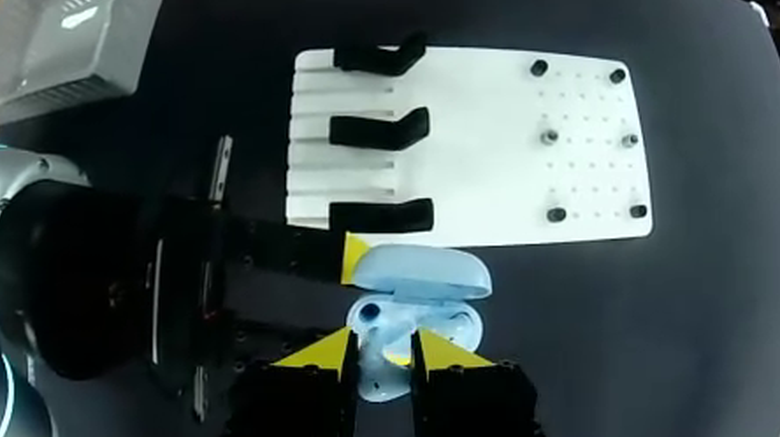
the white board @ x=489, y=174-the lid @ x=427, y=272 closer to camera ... The lid.
